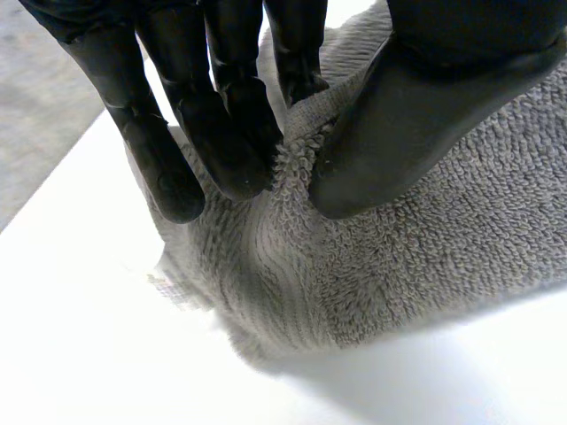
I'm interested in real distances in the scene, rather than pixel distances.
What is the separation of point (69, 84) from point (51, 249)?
308 millimetres

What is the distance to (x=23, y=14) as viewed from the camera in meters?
0.507

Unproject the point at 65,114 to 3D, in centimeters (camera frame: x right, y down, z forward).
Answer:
(-35.6, -16.4, 56.0)

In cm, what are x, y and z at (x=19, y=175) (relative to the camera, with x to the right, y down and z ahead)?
(-40.2, -6.1, 52.4)

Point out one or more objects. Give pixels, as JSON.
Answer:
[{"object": "towel", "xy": [425, 258]}]

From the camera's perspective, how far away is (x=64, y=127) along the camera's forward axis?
0.562 metres

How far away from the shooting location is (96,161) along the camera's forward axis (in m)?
0.490

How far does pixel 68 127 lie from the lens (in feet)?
1.860

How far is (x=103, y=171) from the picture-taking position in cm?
45.7

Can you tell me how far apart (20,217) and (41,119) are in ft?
0.516

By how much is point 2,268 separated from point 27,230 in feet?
0.186

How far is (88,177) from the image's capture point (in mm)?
469

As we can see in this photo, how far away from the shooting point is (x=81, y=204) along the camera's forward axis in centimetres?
43.3

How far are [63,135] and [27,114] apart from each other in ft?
0.178

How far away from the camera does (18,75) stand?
509mm
